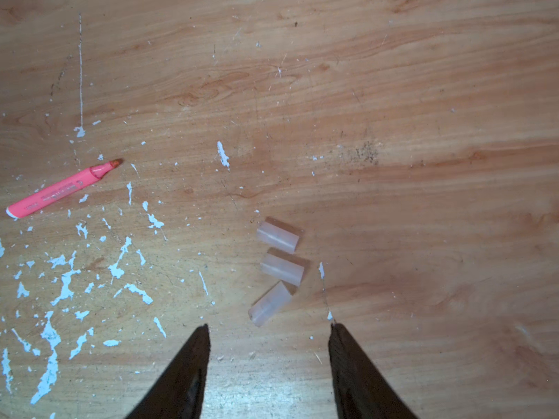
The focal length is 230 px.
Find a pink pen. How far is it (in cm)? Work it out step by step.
Location: (62, 189)
Edges: (8, 215), (121, 160)
Apparent size = √((121 - 8)² + (215 - 160)²) = 126 px
Real size ≈ 12.5 cm
Distance from the camera = focal length · real size / apparent size = 230 · 12.5 / 126 = 22.8 cm
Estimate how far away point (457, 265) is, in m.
0.18
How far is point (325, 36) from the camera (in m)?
0.25
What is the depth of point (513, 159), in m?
0.20
